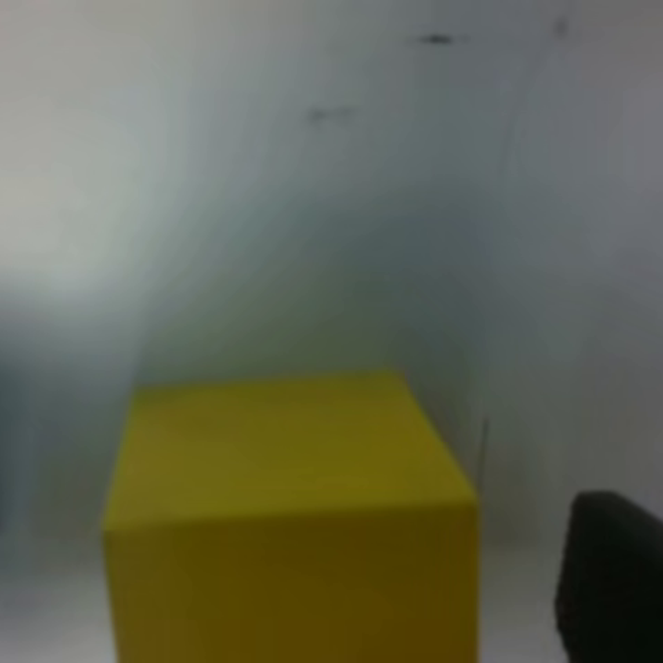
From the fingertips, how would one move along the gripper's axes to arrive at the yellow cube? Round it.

right: 0 cm; up: 3 cm; back: 3 cm

